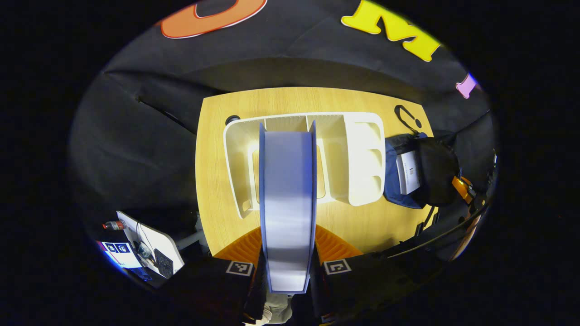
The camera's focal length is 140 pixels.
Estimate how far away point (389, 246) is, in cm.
41.3
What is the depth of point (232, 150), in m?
0.275
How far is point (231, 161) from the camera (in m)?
0.265
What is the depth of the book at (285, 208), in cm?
10.3
